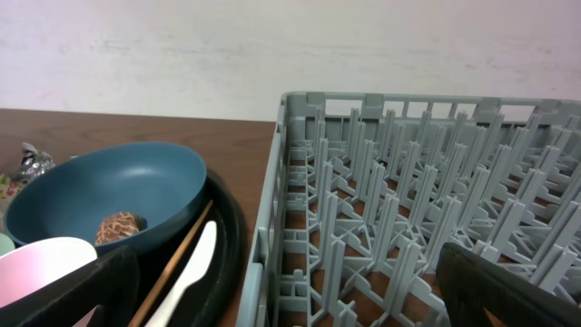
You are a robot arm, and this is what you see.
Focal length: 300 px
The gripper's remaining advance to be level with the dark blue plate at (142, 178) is 29.0 cm.
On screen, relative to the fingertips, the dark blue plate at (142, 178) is higher.
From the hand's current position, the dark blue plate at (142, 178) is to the left.
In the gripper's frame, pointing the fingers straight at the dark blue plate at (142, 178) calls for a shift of 20.6 cm left and 12.0 cm down.
